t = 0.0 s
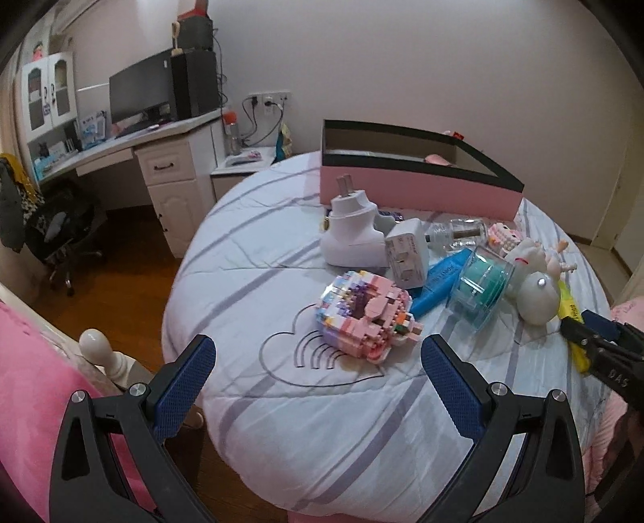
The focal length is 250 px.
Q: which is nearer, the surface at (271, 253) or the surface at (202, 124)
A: the surface at (271, 253)
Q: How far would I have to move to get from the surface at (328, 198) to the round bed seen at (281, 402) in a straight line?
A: 21.0 cm
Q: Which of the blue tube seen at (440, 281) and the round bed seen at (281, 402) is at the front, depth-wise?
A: the round bed
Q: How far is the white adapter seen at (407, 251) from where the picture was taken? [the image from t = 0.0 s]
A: 15.4 cm
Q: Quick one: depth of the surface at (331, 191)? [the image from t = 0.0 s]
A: 25.7 cm
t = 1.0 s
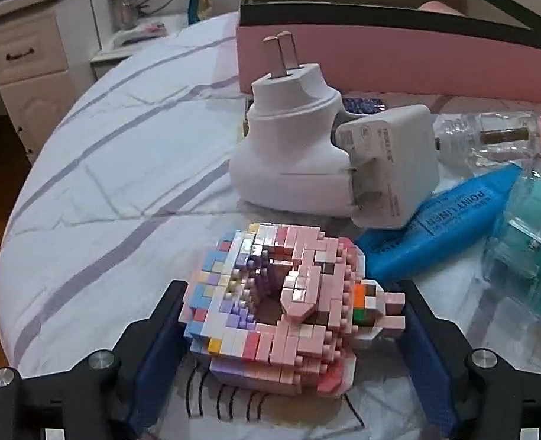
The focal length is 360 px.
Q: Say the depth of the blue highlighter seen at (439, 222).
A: 12.5 cm
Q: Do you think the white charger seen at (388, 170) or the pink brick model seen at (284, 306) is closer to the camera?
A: the pink brick model
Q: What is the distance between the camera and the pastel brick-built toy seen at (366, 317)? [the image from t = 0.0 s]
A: 12.8 cm
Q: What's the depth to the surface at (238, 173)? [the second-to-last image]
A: 106.6 cm
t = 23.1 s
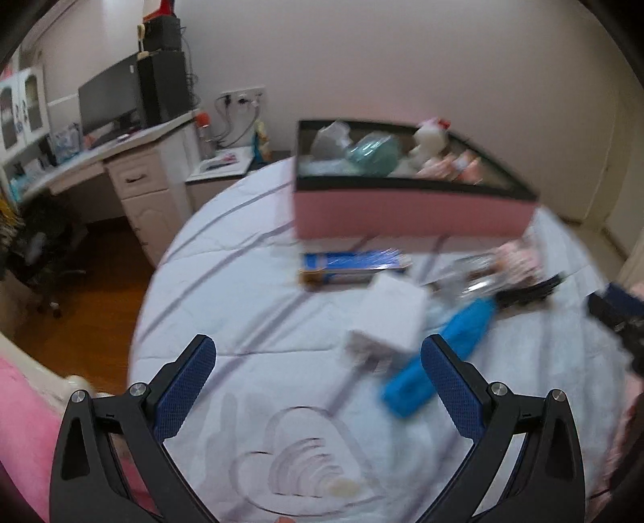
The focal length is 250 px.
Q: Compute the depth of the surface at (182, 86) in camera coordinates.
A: 84.4 cm
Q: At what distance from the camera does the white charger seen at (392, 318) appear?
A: 13.1 cm
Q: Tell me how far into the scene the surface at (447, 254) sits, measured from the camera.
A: 19.6 cm
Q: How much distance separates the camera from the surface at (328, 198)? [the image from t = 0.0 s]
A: 26.4 cm
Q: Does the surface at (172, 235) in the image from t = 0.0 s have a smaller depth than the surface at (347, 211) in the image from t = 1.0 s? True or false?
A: false
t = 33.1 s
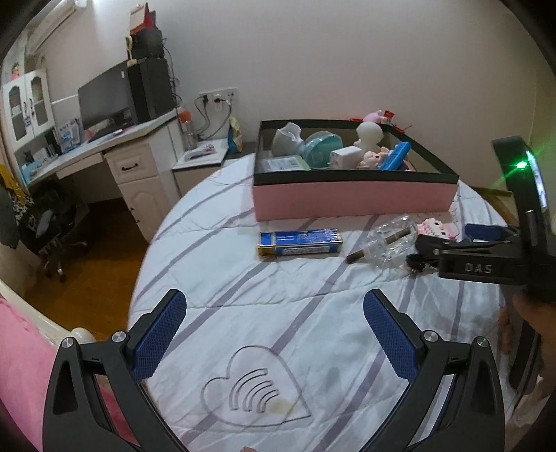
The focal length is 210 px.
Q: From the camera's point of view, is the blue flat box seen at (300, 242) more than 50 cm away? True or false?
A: false
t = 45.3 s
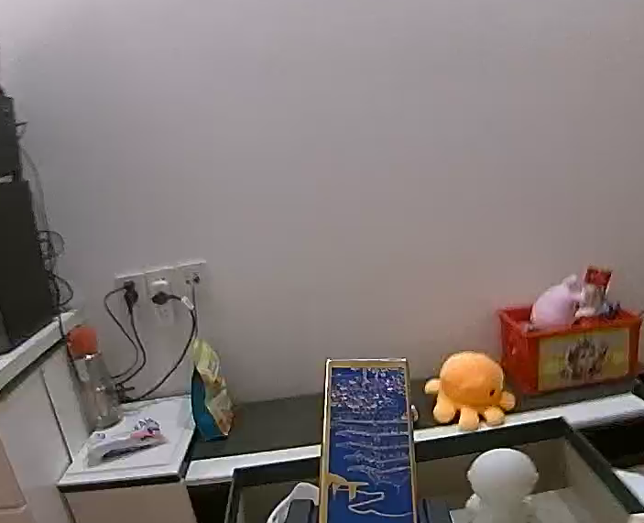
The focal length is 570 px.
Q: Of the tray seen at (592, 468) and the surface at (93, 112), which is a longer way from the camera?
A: the surface at (93, 112)
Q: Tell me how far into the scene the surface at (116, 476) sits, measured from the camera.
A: 106.6 cm
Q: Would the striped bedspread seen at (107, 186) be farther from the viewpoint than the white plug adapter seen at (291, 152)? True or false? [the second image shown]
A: true
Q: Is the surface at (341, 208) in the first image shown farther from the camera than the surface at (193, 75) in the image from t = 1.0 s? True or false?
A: false
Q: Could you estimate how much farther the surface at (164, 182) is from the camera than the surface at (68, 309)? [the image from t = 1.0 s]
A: 4.4 cm
